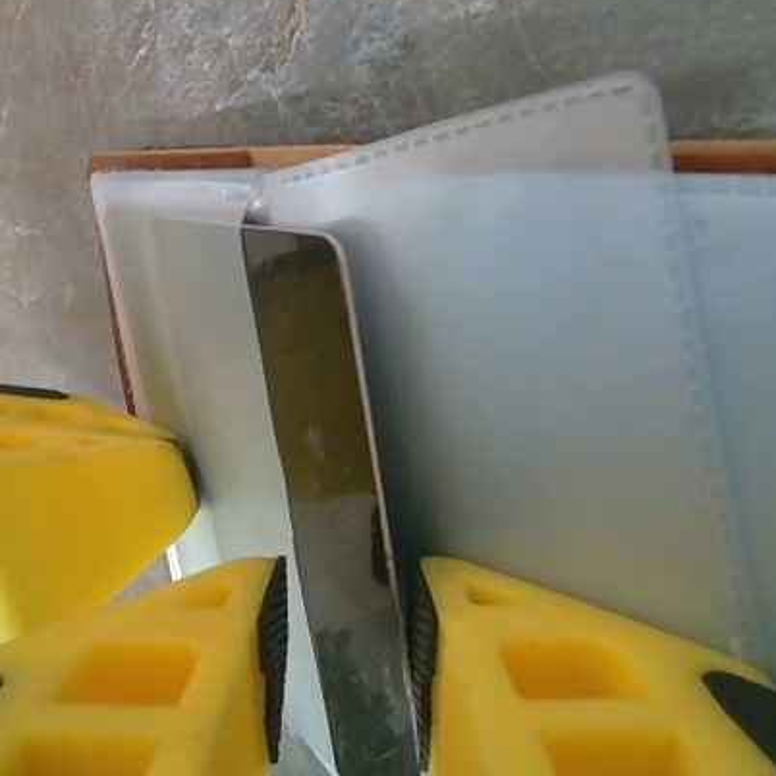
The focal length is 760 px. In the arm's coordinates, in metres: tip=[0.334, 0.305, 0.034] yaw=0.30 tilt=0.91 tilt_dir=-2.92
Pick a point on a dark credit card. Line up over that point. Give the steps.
Dark credit card: pixel (305, 410)
Where the gripper would land: (359, 585)
Gap right in the image ≈ -0.011 m
Gap up in the image ≈ 0.021 m
Image right, in the arm's axes = (cos(yaw), sin(yaw)) = (cos(0.30), sin(0.30)) = (0.955, 0.296)
Image up, in the arm's axes = (-sin(yaw), cos(yaw)) = (-0.296, 0.955)
Move = gap right × image right + gap up × image up = -0.011 × (0.955, 0.296) + 0.021 × (-0.296, 0.955) = (-0.017, 0.017) m
Target = tip + move = (0.334, 0.305) + (-0.017, 0.017) = (0.317, 0.322) m
Length of the move = √((-0.017)² + 0.017²) = 0.024 m
Lined up before the move (within 0.02 m)? 0.024 ≥ 0.02, so no
